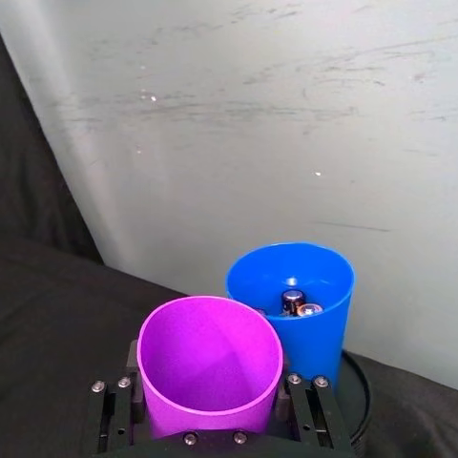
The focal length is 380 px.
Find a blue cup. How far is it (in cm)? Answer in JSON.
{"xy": [273, 269], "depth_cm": 22.7}
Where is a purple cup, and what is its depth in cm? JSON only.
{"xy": [210, 355], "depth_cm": 16.2}
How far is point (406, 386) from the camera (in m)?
0.31
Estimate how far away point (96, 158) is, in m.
0.97
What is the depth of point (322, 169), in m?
0.60
